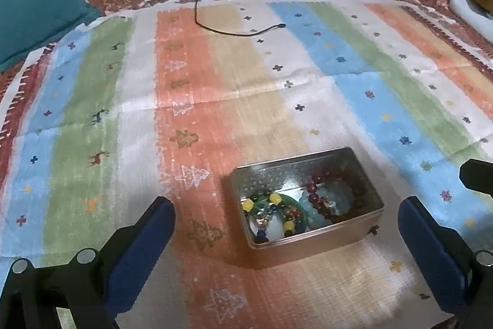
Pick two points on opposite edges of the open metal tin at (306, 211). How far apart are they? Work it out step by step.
Actual size: about 11.0 cm
Opposite edges: (295, 156), (315, 255)
Apparent size = sqrt((315 - 295)^2 + (255 - 156)^2) = 101 px
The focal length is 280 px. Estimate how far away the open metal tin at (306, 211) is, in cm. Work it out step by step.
Depth = focal length * actual size / apparent size = 280 * 11.0 / 101 = 30.5 cm
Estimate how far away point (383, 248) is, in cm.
28.6
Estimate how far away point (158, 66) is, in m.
0.49
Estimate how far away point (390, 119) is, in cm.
45.8
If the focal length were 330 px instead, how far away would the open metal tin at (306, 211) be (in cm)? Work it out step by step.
Depth = focal length * actual size / apparent size = 330 * 11.0 / 101 = 35.9 cm
